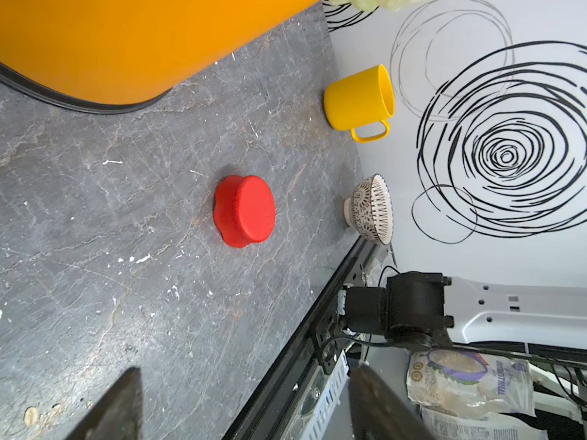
Depth-wise, along the approach, the red cap located at <245, 202> lies in front of the fingers by 8 in.
